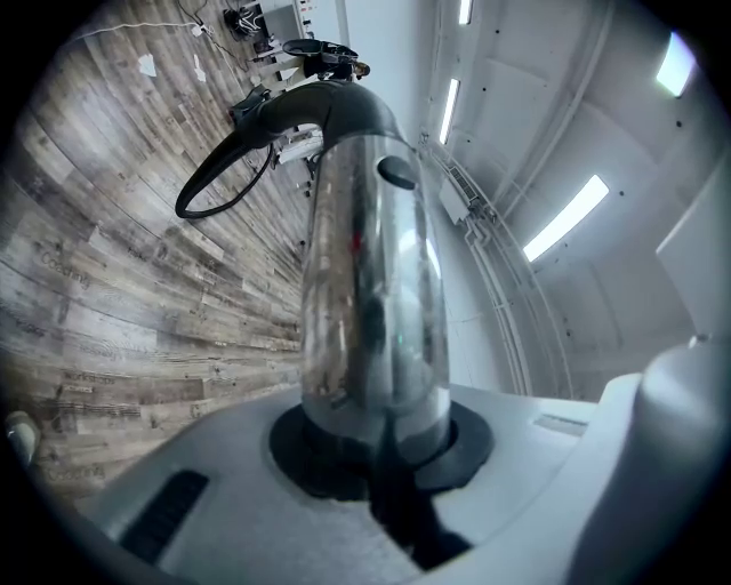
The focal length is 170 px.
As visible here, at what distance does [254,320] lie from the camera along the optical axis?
3.812 feet

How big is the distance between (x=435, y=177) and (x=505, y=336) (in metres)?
3.975

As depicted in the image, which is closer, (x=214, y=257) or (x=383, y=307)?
(x=383, y=307)

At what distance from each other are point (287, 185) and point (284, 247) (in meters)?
1.190

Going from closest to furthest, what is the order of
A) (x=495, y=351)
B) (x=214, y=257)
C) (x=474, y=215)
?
(x=214, y=257)
(x=495, y=351)
(x=474, y=215)

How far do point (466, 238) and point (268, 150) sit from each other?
3.367m

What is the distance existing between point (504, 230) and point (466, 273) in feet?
3.538

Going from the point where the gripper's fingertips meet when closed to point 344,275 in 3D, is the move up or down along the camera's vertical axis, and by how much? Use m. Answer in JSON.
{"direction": "up", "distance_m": 0.058}

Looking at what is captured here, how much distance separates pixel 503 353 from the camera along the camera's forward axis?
2449 millimetres

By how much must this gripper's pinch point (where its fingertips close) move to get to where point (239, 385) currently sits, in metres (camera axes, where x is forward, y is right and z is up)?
(0.713, -0.814, -0.537)

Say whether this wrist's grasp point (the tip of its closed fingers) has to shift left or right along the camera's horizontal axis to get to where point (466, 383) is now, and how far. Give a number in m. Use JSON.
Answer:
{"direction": "right", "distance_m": 1.494}

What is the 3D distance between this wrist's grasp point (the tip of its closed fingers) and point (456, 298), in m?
3.097

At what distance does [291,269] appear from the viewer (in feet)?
6.879

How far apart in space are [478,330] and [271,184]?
3737mm

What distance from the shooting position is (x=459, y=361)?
2.469 meters

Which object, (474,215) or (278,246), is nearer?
(278,246)

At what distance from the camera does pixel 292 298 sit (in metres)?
1.958

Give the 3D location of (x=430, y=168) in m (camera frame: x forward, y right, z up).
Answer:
(3.953, 1.560, 3.225)

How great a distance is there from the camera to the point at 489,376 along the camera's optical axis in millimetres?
2343

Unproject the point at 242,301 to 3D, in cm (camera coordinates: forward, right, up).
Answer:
(107.3, -92.3, -8.7)

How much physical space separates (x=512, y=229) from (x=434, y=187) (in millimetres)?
2166

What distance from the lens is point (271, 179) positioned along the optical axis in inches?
70.53

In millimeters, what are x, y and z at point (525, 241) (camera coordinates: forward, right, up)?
(2298, 2608, 802)

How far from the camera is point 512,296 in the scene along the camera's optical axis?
250.5cm

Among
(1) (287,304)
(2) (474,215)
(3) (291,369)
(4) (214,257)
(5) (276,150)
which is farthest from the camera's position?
(2) (474,215)

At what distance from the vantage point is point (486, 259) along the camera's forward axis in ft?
8.011
